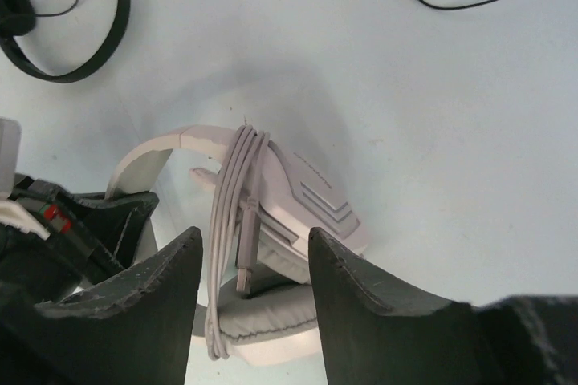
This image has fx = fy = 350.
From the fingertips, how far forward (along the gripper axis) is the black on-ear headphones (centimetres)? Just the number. 30.9
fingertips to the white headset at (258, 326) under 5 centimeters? No.
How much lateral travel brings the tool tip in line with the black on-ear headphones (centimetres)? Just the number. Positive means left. 27.2
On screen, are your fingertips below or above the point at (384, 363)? Above.
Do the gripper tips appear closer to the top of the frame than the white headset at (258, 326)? Yes.
